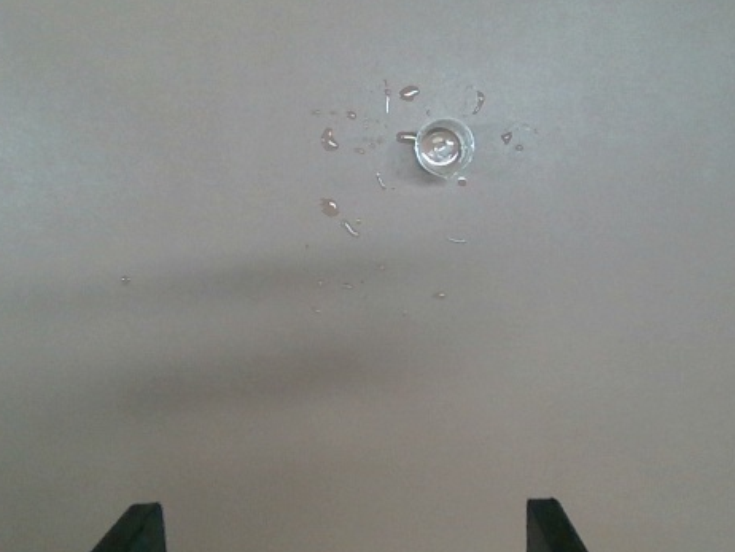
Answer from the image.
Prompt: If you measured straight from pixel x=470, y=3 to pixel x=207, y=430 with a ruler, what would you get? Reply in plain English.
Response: The straight-line distance between pixel x=470, y=3 and pixel x=207, y=430 is 0.491 m.

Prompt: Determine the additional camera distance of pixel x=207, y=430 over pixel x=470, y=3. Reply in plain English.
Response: Seen from the camera, pixel x=207, y=430 lies further off than pixel x=470, y=3 by about 0.084 m.

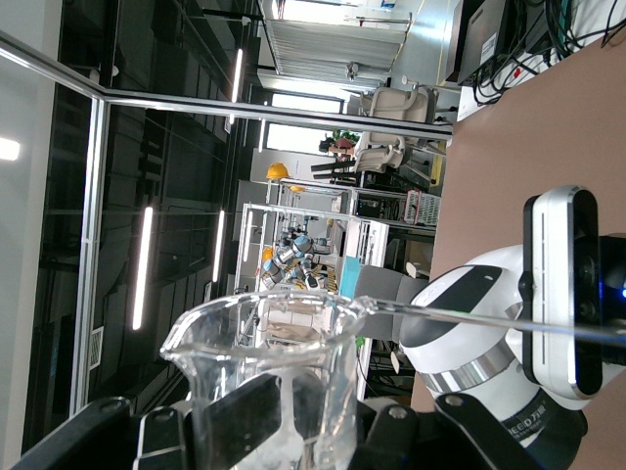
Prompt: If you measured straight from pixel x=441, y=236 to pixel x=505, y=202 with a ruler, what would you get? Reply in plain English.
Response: The straight-line distance between pixel x=441, y=236 and pixel x=505, y=202 is 0.390 m.

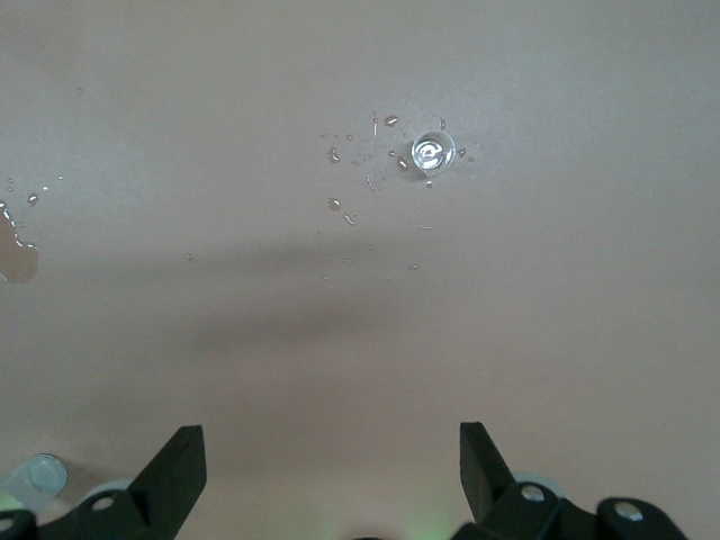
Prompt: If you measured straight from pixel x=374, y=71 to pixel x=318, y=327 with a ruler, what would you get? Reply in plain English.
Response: The straight-line distance between pixel x=374, y=71 and pixel x=318, y=327 is 0.351 m.

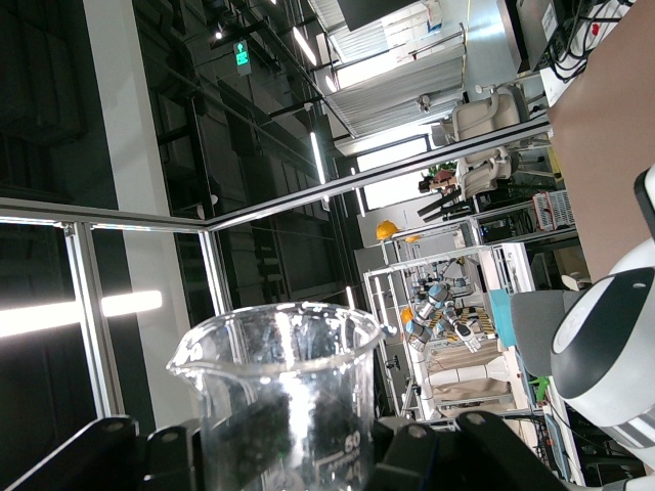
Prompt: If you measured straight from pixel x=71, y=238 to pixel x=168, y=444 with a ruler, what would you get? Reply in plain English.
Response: The straight-line distance between pixel x=71, y=238 and pixel x=168, y=444 is 0.959 m.

